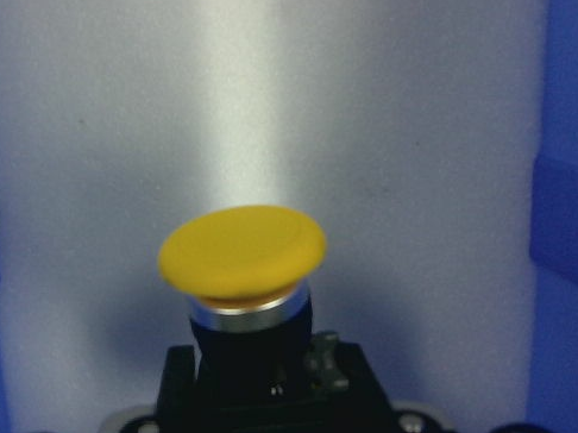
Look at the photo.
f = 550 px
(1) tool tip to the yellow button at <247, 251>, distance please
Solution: It's 0.048 metres.
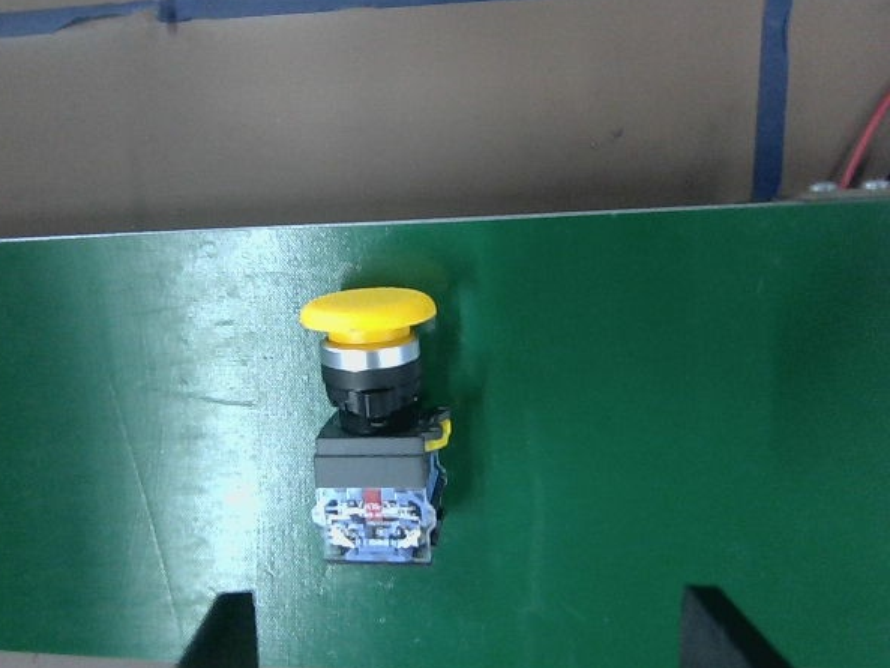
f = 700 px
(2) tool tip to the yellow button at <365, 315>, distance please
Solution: It's 0.080 metres.
